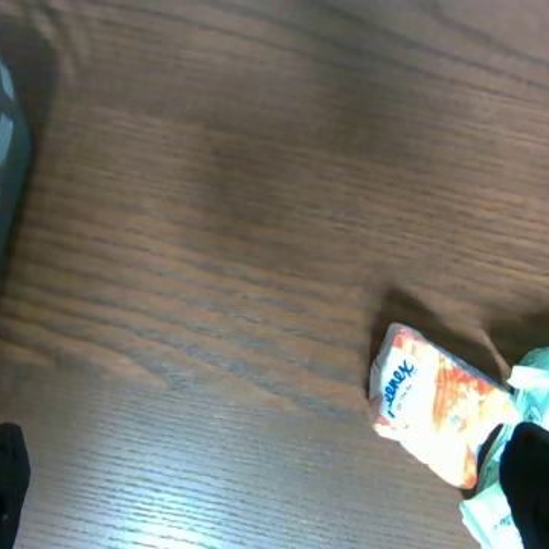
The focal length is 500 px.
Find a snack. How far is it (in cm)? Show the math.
Location: (439, 406)
Edge pixels: (372, 366), (484, 441)
Apparent size = √((484 - 372)² + (441 - 366)²) = 135 px
Actual size ≈ 5.8 cm
Depth = focal length × actual size / apparent size = 500 × 5.8 / 135 = 21.5 cm
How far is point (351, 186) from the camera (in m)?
0.268
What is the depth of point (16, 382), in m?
0.254
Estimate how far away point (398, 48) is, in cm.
27.7
